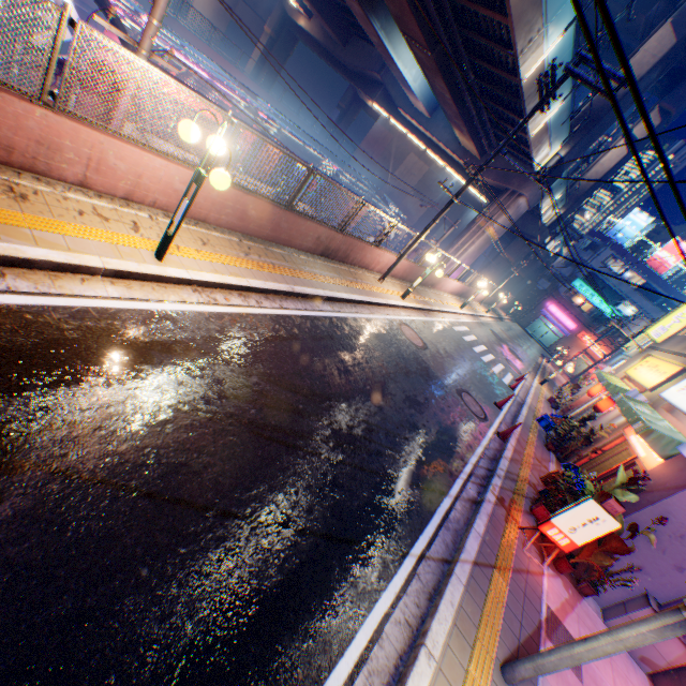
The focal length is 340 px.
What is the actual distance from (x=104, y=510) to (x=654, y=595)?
32.5 ft

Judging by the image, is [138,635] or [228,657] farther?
[228,657]

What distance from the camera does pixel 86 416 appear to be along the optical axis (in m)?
3.55

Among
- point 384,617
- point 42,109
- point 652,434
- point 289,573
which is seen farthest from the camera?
point 652,434

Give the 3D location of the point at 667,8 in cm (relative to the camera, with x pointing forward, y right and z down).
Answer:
(2706, 2558, -2643)

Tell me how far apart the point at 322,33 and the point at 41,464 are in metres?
40.4

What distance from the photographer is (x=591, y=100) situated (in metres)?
19.5

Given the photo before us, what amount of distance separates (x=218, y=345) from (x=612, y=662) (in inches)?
357

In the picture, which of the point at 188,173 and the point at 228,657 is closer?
the point at 228,657

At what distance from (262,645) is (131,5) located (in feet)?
79.5

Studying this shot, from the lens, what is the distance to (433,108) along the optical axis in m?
25.7

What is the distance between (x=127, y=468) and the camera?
346 centimetres

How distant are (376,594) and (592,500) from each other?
4.73 meters

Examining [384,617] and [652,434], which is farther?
[652,434]

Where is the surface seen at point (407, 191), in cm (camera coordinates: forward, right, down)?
(3809, 720, -1684)

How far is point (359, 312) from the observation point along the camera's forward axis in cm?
1093

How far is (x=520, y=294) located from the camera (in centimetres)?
5459

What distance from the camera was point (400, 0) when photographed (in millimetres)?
12852

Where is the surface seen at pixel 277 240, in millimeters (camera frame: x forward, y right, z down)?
(9570, -1839, -2856)

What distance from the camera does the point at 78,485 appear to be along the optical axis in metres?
3.11

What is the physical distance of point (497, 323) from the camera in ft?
115

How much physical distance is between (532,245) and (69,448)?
42.1m

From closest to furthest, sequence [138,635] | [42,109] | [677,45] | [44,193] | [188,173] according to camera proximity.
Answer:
1. [138,635]
2. [42,109]
3. [44,193]
4. [188,173]
5. [677,45]
